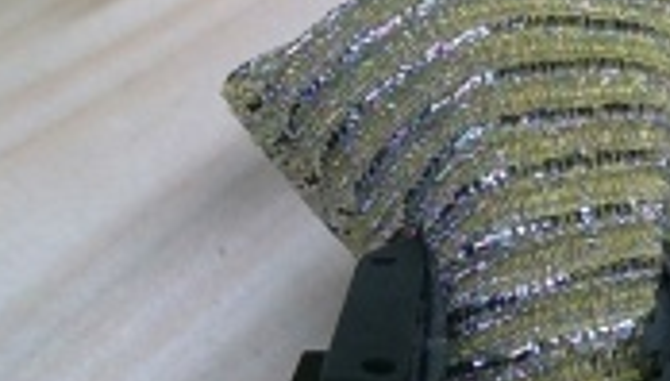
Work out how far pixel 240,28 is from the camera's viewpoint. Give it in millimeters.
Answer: About 165 mm
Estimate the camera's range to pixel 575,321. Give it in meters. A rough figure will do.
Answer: About 0.09 m
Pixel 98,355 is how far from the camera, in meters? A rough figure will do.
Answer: About 0.14 m
